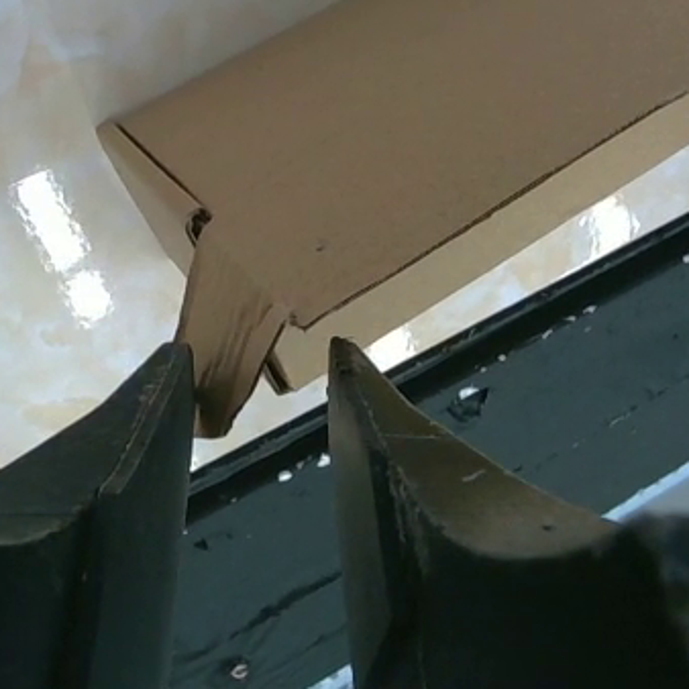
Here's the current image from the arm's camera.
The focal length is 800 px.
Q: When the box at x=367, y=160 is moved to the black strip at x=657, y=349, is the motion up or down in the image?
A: down
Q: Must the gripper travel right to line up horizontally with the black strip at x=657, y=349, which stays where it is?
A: Yep.
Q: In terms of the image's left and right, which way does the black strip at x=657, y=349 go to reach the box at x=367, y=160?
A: left
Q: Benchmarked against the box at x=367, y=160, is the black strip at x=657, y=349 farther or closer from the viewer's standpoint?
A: farther
